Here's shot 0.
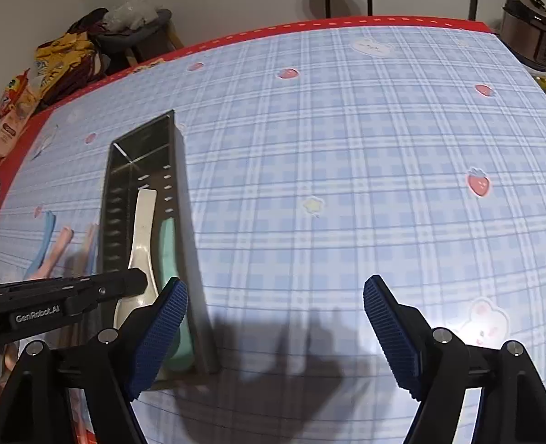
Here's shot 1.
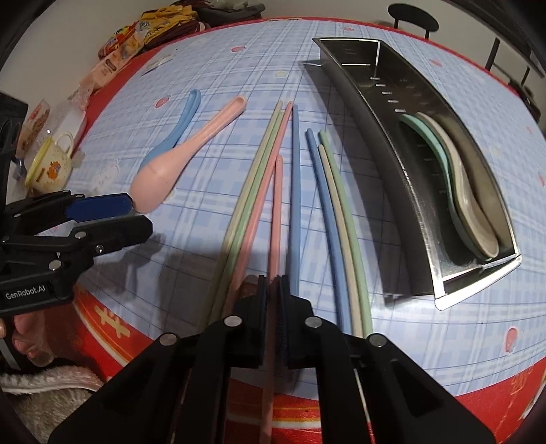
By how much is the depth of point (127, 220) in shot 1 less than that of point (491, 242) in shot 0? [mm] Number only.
81
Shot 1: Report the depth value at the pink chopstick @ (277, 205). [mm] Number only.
148
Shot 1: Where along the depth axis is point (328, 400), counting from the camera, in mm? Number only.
42
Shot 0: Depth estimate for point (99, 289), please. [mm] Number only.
149
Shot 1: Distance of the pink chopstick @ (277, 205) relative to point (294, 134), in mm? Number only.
70
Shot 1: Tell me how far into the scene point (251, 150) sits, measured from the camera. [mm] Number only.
172
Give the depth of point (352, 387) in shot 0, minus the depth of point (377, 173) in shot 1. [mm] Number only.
24
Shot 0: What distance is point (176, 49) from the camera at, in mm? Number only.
1040
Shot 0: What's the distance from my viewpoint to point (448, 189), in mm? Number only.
216
